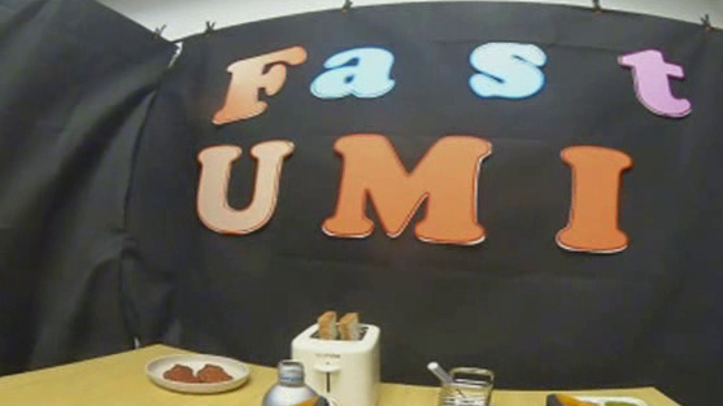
Operator: Tell me the distance from the camera to the plate near (196, 374). Give it in cm. A rough figure will do.
Robot: 77 cm.
Operator: Work out how far the spot at pixel (214, 1) is from the camera's viewpoint. Give it in cm. A rough figure will do.
Robot: 168 cm.
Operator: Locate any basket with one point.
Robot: No basket in view.
Operator: Where in the image do you see the white toaster, and how far from the camera (in cm)?
Robot: (338, 367), 60 cm
